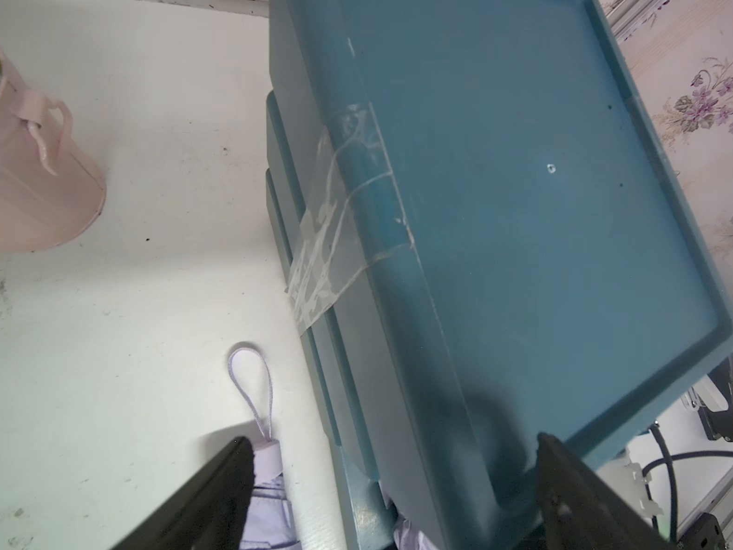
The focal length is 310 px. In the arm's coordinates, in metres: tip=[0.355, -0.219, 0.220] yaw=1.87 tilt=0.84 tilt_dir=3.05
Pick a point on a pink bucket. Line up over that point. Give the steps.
Pink bucket: pixel (31, 187)
Spot straight below the gripper: (399, 452)
Error right in the image ≈ -0.185 m
Error up in the image ≈ 0.126 m
Image right, in the arm's axes = (cos(yaw), sin(yaw)) = (cos(1.87), sin(1.87)) = (-0.295, 0.956)
Image up, in the arm's axes = (-sin(yaw), cos(yaw)) = (-0.956, -0.295)
Move = error right × image right + error up × image up = -0.185 × (-0.295, 0.956) + 0.126 × (-0.956, -0.295) = (-0.066, -0.214) m
Goal = tip + move = (0.355, -0.219) + (-0.066, -0.214) = (0.289, -0.433) m
Distance to move = √((-0.066)² + (-0.214)²) = 0.224 m
Lined up to begin with (within 0.02 m)? 0.224 ≥ 0.02, so no
